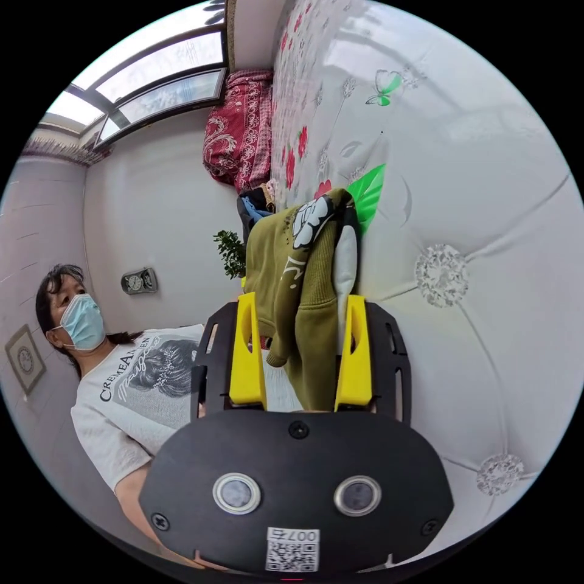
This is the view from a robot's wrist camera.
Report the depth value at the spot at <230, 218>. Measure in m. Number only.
1.37
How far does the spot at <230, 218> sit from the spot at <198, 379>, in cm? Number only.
159
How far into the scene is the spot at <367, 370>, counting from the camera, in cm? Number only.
7
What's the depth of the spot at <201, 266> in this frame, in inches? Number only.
57
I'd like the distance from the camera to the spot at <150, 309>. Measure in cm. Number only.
146
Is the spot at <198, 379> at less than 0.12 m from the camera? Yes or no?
Yes
